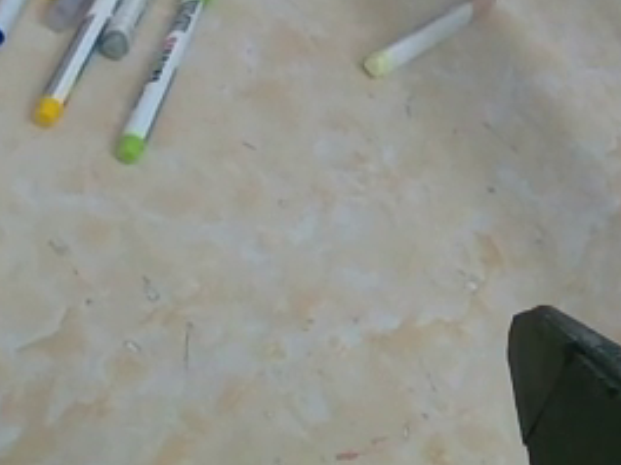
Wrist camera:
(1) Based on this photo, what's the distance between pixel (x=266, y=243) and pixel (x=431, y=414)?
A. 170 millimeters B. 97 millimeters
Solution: B.
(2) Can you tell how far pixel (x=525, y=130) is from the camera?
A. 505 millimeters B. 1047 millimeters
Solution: A.
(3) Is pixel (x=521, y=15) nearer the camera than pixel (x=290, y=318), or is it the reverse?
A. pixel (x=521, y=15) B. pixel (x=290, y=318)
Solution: B.
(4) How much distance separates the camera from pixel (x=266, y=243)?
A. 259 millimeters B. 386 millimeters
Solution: B.
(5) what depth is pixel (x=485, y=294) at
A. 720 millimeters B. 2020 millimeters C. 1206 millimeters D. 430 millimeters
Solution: D.
